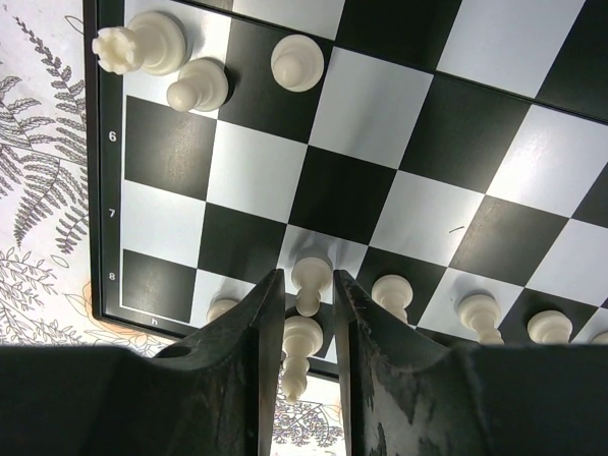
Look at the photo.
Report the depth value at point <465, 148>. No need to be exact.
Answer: 5 inches
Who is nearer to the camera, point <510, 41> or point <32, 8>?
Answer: point <510, 41>
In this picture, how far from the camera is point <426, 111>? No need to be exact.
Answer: 5 inches
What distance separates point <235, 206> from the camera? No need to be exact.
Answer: 6 inches
